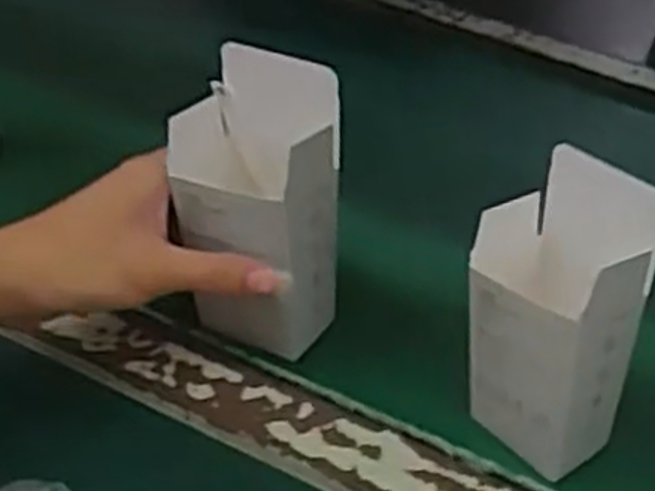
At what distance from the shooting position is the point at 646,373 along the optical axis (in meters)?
0.581

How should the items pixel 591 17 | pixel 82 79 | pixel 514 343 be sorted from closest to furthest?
1. pixel 514 343
2. pixel 82 79
3. pixel 591 17

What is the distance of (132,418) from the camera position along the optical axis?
54.8 cm

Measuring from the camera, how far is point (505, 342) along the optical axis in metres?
0.493

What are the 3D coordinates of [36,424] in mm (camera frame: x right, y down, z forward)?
(-137, 88, 550)

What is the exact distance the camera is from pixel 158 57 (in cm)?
78.4

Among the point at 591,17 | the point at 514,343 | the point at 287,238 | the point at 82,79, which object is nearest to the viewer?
the point at 514,343

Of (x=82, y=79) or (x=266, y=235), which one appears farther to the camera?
(x=82, y=79)

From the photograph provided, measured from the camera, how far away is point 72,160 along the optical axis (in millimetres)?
710

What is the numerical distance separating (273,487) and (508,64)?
46.2 cm

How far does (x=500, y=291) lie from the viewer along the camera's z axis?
472 mm

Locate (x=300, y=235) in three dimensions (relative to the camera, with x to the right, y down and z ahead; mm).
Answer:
(-12, -5, 543)

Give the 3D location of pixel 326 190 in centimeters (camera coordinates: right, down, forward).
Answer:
(0.1, -2.7, 53.4)

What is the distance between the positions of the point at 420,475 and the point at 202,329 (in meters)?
0.156

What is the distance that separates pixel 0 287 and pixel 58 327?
0.075 meters

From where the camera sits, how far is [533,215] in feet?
1.567

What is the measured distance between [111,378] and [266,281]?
0.325 feet

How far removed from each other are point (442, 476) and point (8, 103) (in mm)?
463

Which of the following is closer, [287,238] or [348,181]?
[287,238]

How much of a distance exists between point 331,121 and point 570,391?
0.174m

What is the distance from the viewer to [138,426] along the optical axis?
54.6 cm

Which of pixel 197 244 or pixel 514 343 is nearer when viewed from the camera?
pixel 514 343

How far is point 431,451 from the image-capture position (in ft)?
1.711
